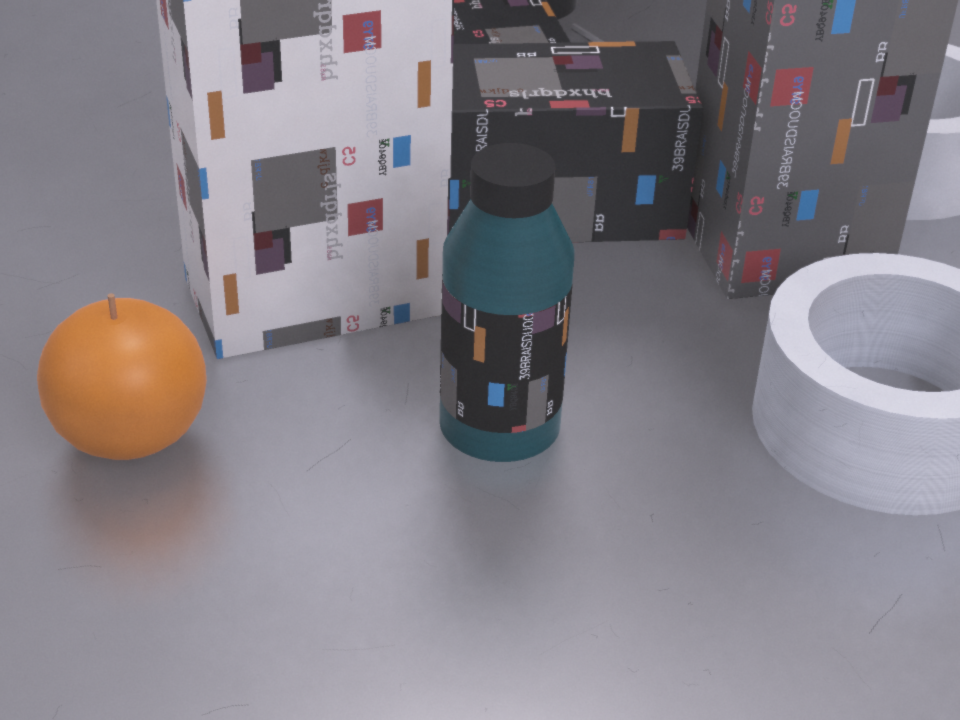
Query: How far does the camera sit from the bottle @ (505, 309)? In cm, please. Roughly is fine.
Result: 56 centimetres
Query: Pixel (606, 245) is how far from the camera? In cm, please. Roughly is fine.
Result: 73 centimetres
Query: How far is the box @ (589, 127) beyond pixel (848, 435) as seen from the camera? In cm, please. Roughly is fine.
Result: 12 centimetres
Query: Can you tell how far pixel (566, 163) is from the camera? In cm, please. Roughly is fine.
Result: 70 centimetres
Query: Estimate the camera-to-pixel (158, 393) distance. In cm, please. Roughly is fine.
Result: 57 centimetres
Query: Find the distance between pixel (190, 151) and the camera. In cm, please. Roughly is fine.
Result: 60 centimetres
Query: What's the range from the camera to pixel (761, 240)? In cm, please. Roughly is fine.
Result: 68 centimetres
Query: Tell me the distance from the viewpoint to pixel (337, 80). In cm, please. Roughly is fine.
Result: 59 centimetres
